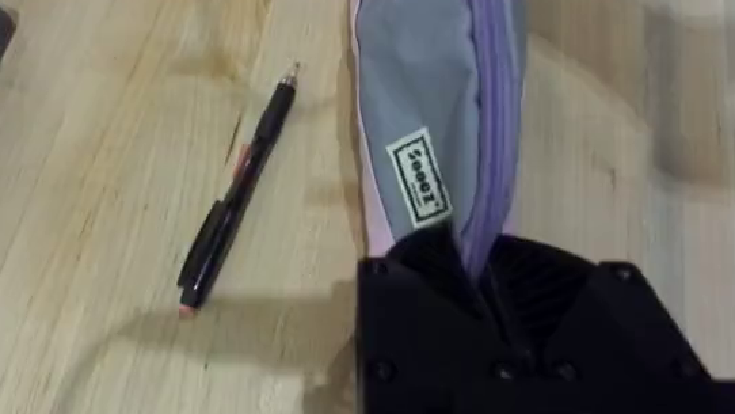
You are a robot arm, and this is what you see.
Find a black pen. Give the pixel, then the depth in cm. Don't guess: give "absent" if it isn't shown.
column 237, row 197, 24.9 centimetres
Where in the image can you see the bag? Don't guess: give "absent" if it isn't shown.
column 427, row 109
